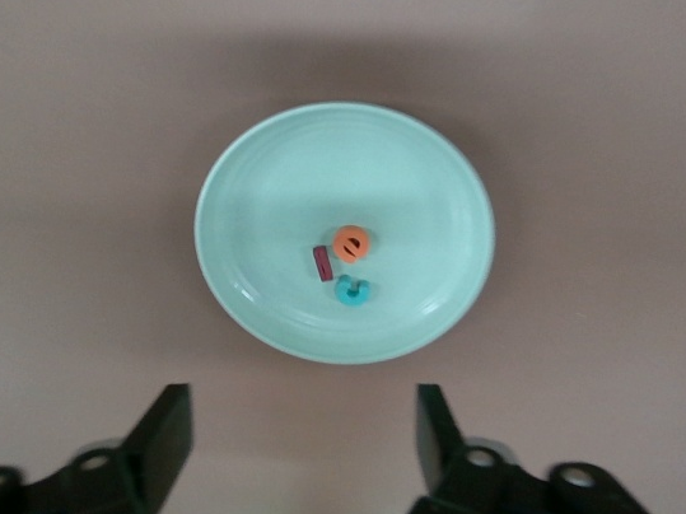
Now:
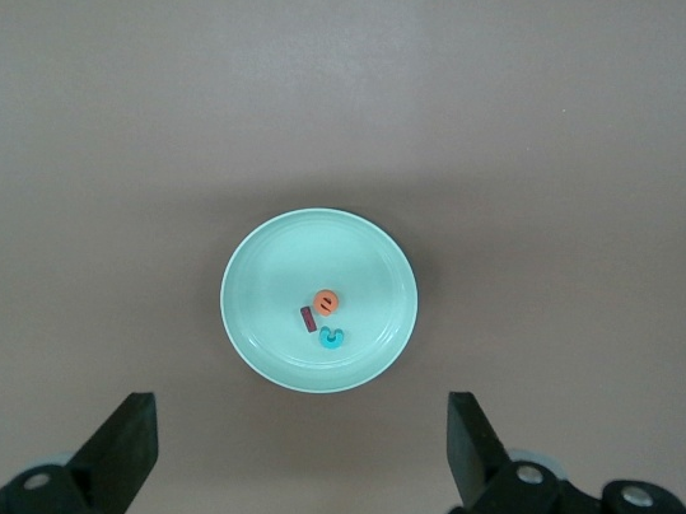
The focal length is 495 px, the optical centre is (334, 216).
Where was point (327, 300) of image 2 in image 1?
[354, 242]
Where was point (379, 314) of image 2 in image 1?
[426, 268]
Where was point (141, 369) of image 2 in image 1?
[88, 298]
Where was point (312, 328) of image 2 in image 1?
[327, 276]
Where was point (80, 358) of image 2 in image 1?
[3, 275]
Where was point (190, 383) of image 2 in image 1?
[153, 323]
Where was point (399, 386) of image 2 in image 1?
[434, 358]
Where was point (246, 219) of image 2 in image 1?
[242, 106]
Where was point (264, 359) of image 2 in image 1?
[254, 310]
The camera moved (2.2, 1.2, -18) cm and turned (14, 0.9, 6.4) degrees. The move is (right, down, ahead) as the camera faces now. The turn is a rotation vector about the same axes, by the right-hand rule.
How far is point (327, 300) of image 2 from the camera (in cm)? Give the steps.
In image 1: (354, 242)
Lens distortion: small
With the camera's turn undone = (354, 242) rotated by (-14, -0.9, -6.4) degrees = (357, 365)
Parallax in y = 365 - 300 = 65 px
Pixels from centre = 365 - 216 = 149 px
Depth = (focal length · move down - pixels from centre · move ahead) / parallax = (495 · 1.2 - 149 · (-18)) / 65 = (594 - (-2682)) / 65 = 3276 / 65 = 50.4 cm
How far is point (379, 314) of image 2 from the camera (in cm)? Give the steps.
In image 1: (426, 268)
Lens distortion: small
With the camera's turn undone = (426, 268) rotated by (-14, -0.9, -6.4) degrees = (435, 384)
Parallax in y = 384 - 314 = 70 px
Pixels from centre = 384 - 216 = 168 px
Depth = (focal length · move down - pixels from centre · move ahead) / parallax = (495 · 1.2 - 168 · (-18)) / 70 = (594 - (-3024)) / 70 = 3618 / 70 = 51.7 cm
